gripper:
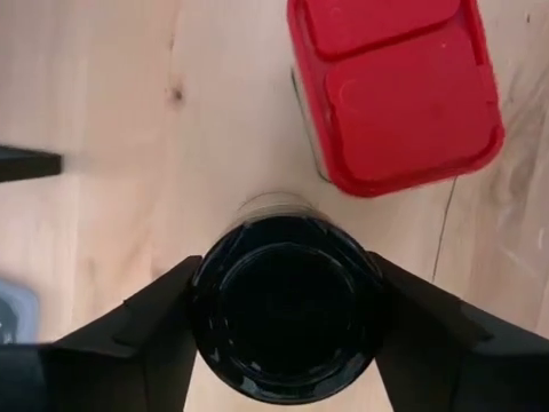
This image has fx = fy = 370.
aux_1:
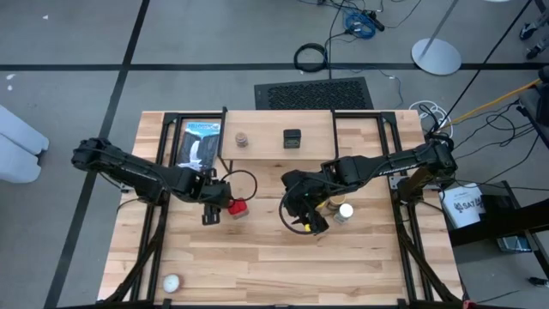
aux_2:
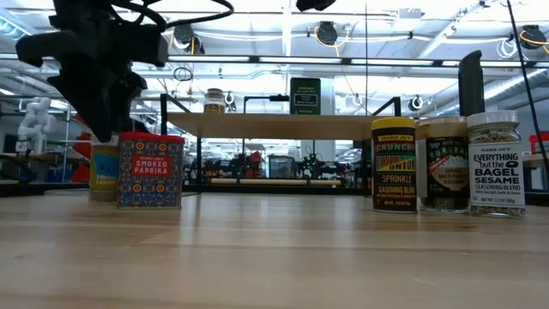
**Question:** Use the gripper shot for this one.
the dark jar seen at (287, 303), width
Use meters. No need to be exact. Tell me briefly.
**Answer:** Something like 0.04 m.

